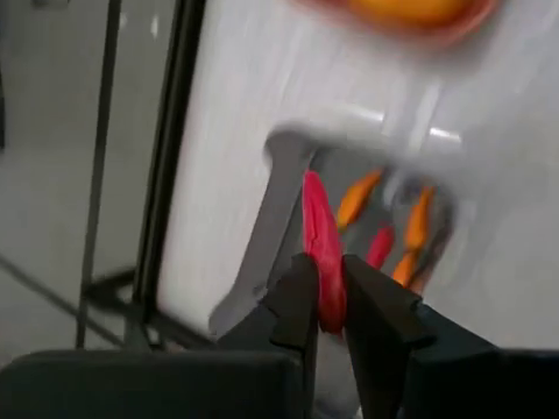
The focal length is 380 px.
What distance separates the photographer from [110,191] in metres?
1.742

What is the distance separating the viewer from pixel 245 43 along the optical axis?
0.355 meters

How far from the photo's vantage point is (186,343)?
431mm

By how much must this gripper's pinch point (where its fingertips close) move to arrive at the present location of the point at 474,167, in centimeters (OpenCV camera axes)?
(13.4, -5.3, 17.2)

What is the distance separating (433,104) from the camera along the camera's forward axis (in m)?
0.287

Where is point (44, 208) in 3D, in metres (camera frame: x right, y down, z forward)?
(-1.223, -0.003, 2.006)

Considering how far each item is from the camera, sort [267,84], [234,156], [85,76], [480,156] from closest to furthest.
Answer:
[480,156] < [267,84] < [234,156] < [85,76]

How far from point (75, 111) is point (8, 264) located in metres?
1.145

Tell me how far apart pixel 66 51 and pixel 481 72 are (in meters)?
1.918

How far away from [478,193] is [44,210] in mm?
2207

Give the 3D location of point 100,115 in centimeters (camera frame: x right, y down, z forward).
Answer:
(-78.4, -41.2, 168.6)

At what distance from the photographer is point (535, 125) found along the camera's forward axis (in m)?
0.258

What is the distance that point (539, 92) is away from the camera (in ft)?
0.833

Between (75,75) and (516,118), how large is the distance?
1.896m

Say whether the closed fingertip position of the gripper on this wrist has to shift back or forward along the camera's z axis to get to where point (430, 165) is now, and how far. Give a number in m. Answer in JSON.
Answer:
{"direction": "forward", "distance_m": 0.187}

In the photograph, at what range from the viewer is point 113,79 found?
1612 mm

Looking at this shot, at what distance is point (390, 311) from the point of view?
0.070 meters

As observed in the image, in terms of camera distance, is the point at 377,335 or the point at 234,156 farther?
the point at 234,156

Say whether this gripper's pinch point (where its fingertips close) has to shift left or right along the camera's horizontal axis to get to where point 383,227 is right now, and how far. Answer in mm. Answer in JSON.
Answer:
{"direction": "right", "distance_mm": 75}

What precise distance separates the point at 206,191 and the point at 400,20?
0.247 metres

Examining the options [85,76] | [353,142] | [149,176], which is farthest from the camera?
[85,76]

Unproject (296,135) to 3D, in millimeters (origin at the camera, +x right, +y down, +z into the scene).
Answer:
(13, -54, 276)

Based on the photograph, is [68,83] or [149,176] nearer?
[149,176]

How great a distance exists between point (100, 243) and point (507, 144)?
188.6cm

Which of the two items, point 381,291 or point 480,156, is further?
point 480,156

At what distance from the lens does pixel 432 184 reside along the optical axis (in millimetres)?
297

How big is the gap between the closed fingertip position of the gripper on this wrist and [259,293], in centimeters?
27.8
